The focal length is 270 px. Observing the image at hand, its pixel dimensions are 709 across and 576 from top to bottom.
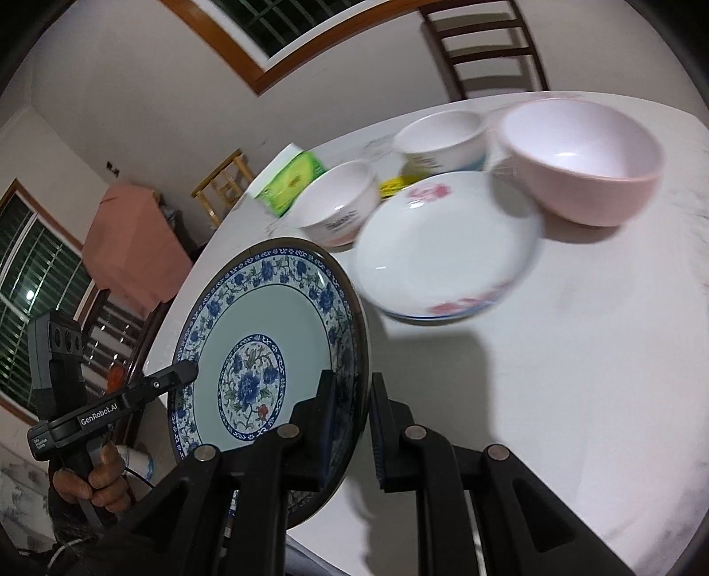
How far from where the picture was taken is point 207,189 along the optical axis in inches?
58.65

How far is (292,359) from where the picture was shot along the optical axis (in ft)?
0.53

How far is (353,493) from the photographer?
165 millimetres

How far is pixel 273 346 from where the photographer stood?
0.17m

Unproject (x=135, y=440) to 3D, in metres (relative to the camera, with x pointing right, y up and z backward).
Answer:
(-2.044, -1.276, -1.754)

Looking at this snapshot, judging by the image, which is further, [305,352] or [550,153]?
[550,153]

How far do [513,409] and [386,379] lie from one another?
99 mm

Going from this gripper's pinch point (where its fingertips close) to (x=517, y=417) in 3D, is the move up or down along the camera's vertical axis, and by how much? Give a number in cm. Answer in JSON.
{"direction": "down", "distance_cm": 3.3}

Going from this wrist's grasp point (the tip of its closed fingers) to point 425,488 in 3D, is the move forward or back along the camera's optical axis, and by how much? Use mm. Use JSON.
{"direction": "back", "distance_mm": 73}

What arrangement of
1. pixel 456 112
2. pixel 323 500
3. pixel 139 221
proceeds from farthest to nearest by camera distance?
pixel 139 221
pixel 456 112
pixel 323 500

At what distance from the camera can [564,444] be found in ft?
0.36

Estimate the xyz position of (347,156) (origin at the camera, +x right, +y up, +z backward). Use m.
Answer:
(-0.006, 0.301, -0.487)

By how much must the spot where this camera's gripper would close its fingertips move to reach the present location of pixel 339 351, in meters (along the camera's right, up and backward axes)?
(-0.007, 0.014, -0.008)

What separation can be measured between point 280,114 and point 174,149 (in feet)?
3.07

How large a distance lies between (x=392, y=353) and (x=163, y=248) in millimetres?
2311

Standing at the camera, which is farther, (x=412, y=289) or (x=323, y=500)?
(x=412, y=289)

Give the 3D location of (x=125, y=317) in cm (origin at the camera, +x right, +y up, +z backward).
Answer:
(-238.4, -10.8, -216.7)

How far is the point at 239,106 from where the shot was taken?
104.4 cm

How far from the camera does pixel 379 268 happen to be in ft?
0.84

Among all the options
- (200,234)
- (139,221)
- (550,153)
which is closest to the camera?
(550,153)

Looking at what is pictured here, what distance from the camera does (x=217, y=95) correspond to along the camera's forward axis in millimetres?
983

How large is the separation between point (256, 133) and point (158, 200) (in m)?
1.36

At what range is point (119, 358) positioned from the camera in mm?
2084

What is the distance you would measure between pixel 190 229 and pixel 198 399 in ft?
8.66

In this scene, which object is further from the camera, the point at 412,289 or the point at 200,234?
the point at 200,234

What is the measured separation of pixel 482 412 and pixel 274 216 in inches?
19.39

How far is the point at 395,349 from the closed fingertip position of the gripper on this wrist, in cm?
9.2
